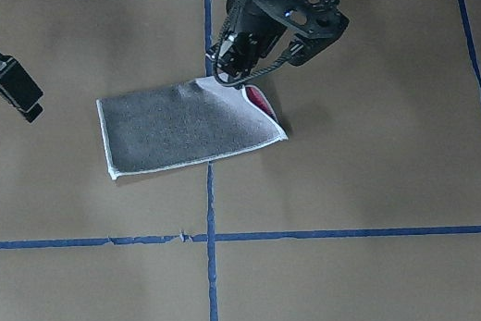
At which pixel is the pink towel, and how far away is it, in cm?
(199, 119), 88.9 cm
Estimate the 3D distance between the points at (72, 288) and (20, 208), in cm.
13.3
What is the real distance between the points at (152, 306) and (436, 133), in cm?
46.1
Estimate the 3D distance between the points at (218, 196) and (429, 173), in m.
0.293
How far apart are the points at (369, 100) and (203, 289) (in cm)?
36.1
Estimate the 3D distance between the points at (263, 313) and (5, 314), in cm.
31.7
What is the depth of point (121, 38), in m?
0.955
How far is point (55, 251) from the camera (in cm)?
81.6
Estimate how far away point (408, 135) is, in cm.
91.1
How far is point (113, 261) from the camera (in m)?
0.817
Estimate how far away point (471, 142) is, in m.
0.910
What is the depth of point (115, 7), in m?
0.974
